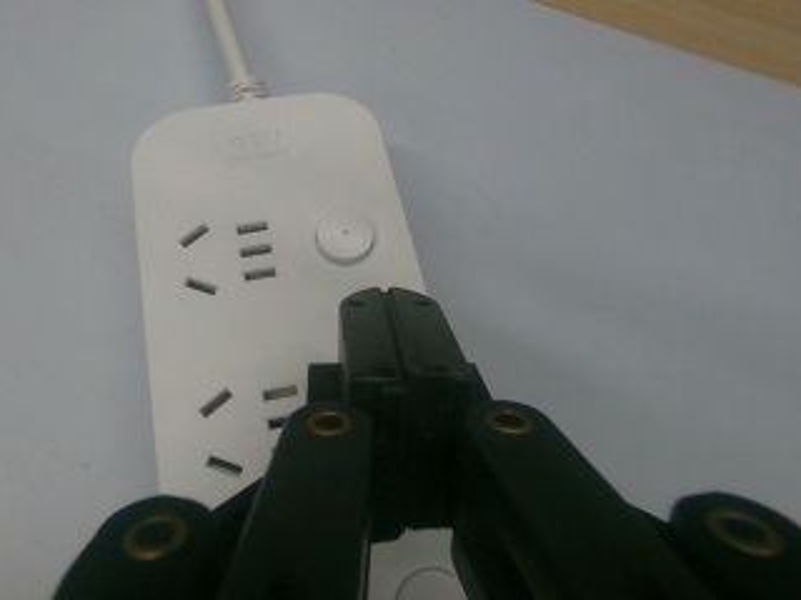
[INFO] the white round button camera depth: 134 millimeters
[INFO] the power strip camera depth: 130 millimeters
[INFO] the white round button width (real): 13 millimeters
